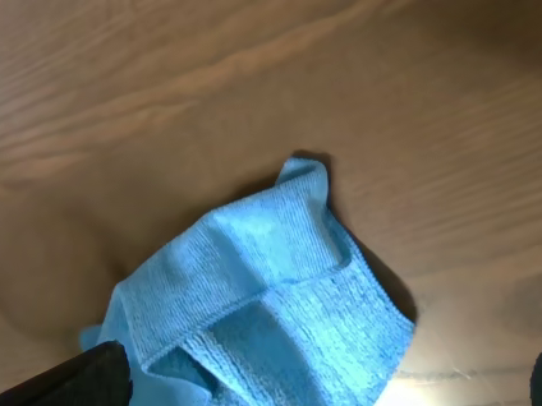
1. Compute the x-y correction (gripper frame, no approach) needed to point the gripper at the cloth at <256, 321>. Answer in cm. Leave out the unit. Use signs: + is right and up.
[-4.8, -9.9]
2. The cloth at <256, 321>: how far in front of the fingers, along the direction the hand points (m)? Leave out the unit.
0.152
